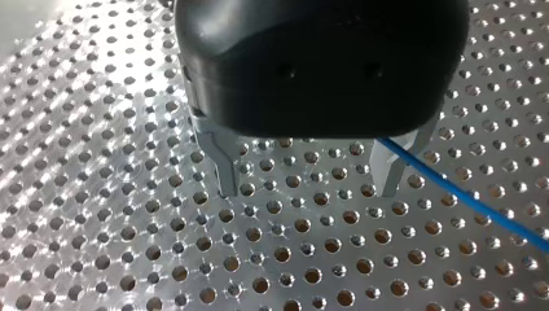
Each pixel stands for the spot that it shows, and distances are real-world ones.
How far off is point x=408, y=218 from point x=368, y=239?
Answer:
26 millimeters
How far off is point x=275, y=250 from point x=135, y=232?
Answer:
83 millimeters
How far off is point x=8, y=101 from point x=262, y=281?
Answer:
221 millimeters
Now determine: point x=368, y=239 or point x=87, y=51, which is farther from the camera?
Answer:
point x=87, y=51
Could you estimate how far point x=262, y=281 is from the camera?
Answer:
215 millimeters
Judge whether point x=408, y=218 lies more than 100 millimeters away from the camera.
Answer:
yes
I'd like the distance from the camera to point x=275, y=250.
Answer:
219 millimeters
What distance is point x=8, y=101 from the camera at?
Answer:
278 millimeters
